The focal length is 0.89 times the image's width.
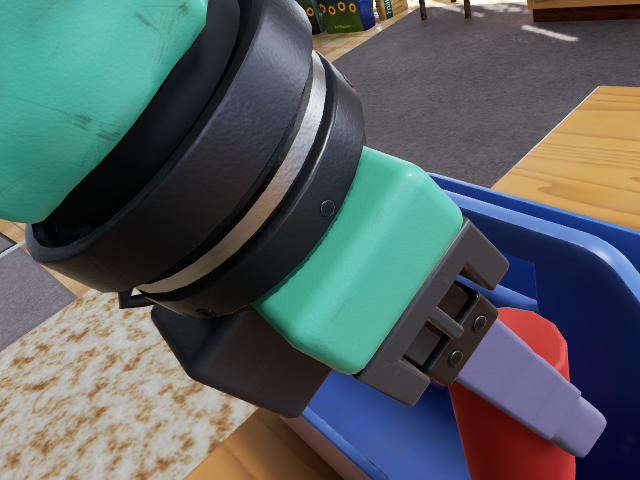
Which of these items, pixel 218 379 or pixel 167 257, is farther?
pixel 218 379

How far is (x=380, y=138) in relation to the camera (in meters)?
2.686

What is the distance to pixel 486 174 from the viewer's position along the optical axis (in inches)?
85.32

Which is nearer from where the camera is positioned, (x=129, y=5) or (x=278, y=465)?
(x=129, y=5)

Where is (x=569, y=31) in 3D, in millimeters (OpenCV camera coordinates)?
(1362, -1138, 3109)

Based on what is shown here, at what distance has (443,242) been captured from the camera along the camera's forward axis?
0.108 meters

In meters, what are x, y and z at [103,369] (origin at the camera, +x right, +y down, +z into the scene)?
(-0.707, 0.423, 1.861)

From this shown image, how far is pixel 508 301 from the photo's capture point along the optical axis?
1.123 ft

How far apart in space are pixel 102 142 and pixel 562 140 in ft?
2.539

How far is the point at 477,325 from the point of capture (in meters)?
0.128

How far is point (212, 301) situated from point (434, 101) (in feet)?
9.519

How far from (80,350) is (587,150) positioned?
1.793 metres

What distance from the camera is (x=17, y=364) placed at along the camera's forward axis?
2022mm

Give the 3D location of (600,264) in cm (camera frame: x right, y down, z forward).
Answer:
(13.2, 1.2, 26.7)

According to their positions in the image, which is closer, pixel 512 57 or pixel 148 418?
pixel 148 418

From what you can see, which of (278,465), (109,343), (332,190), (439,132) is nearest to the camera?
(332,190)

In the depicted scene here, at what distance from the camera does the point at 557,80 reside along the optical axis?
8.713 ft

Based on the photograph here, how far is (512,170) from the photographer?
0.734 meters

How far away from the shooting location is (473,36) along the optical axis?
3485mm

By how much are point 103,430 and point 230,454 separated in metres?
1.314

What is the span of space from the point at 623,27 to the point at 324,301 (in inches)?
135.12

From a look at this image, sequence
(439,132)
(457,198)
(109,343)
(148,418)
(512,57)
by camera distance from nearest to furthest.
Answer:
(457,198) < (148,418) < (109,343) < (439,132) < (512,57)

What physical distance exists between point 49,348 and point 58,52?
7.295 feet
